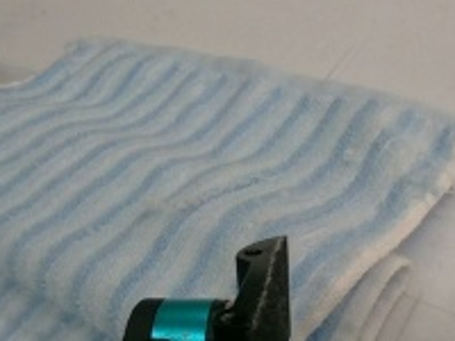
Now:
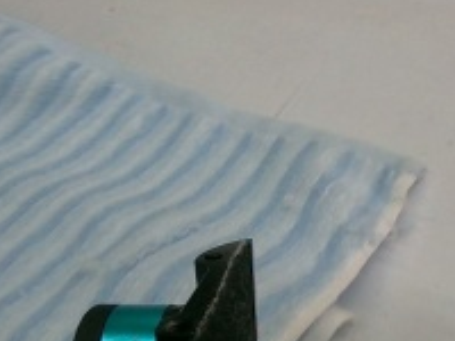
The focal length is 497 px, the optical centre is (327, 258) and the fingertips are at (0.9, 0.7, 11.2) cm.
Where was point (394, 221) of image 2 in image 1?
out of view
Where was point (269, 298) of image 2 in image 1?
[333, 239]
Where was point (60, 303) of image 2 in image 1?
[126, 239]
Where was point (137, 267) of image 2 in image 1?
[202, 207]
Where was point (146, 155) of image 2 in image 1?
[208, 118]
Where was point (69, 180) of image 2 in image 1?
[136, 138]
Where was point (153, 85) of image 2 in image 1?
[215, 60]
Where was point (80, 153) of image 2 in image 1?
[148, 119]
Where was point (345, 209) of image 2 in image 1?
[406, 162]
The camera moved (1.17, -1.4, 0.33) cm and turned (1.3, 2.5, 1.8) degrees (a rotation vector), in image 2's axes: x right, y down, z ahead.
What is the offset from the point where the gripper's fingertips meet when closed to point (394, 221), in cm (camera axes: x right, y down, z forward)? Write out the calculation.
Match in image 1: out of view, so can't triangulate
Depth ≈ 18.8 cm
Right of the camera = (x - centre x) × depth / focal length = (394 - 327) × 18.8 / 497 = 2.5 cm
Down from the camera = (y - centre y) × depth / focal length = (221 - 258) × 18.8 / 497 = -1.4 cm
Offset = (right, down, depth) - fingertips = (2.5, -1.4, 18.8) - (0.9, 0.7, 11.2) = (1.6, -2.1, 7.6) cm
Between the fingers? no
